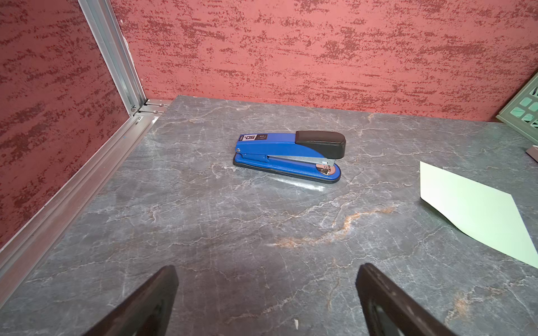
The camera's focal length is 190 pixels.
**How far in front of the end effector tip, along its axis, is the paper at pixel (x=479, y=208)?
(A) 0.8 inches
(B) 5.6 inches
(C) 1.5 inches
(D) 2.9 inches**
B

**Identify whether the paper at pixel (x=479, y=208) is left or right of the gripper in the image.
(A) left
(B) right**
B

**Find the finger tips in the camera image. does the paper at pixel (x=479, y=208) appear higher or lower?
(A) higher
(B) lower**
A

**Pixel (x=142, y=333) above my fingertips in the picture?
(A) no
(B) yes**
A

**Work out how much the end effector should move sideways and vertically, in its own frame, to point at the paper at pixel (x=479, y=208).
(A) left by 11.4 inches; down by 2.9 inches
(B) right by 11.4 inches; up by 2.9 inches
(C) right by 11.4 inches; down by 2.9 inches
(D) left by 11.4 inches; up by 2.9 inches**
C

